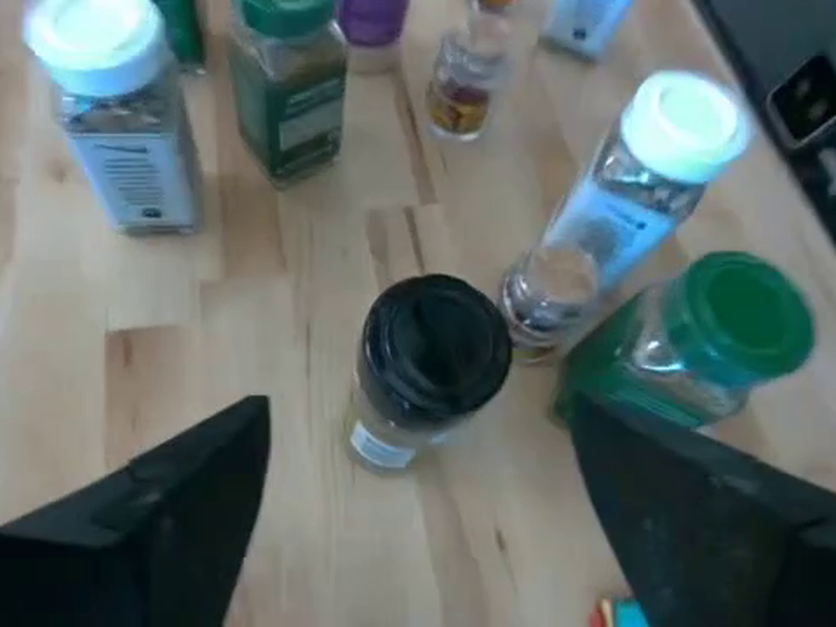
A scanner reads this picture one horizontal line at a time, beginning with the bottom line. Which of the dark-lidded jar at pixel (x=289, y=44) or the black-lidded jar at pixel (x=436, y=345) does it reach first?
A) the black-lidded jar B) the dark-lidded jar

A

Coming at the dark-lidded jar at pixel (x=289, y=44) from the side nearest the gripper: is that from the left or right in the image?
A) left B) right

B

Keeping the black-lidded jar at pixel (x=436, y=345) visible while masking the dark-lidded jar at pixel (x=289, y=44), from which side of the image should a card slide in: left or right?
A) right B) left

B

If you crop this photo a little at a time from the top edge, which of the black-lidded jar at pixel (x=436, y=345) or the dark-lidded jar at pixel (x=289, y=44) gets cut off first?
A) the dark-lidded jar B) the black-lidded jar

A

